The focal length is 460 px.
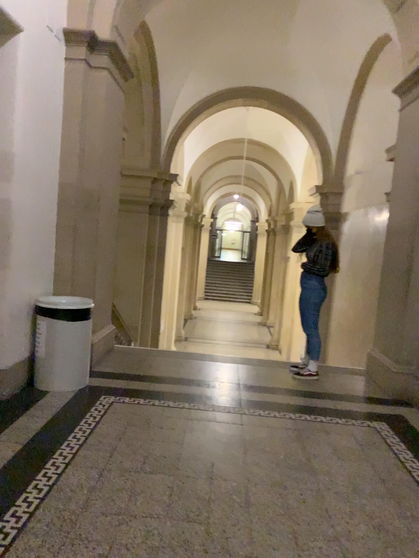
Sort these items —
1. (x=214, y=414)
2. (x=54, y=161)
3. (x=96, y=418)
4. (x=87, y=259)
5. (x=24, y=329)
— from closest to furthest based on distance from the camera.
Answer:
(x=96, y=418) → (x=214, y=414) → (x=24, y=329) → (x=54, y=161) → (x=87, y=259)

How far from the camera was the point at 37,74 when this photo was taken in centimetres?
361

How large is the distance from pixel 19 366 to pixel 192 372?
157cm

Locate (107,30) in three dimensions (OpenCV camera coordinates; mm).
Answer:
(-957, -2282, 4340)

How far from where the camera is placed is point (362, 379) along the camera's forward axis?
4656 millimetres

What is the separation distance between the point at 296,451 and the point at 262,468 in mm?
368

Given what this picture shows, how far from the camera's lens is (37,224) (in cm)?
382

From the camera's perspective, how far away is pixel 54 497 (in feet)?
7.40

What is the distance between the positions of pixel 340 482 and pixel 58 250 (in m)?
2.98

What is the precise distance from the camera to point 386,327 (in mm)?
4484

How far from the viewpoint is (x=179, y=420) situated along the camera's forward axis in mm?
3291

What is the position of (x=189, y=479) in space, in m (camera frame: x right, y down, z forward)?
(-0.10, 1.13, 2.51)

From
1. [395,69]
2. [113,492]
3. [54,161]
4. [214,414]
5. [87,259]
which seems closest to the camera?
[113,492]

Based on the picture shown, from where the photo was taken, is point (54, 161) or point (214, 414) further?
point (54, 161)

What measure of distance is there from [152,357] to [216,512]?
2.70 metres

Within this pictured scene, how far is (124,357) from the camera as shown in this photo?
475 cm

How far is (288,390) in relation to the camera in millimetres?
4184

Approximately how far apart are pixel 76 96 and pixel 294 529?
3.76 m

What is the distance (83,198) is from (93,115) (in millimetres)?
781

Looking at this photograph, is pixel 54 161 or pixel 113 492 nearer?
pixel 113 492

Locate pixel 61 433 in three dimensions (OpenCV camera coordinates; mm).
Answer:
(-942, 1028, 2945)

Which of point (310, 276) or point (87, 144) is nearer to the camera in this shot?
point (87, 144)

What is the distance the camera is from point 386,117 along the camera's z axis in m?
4.87
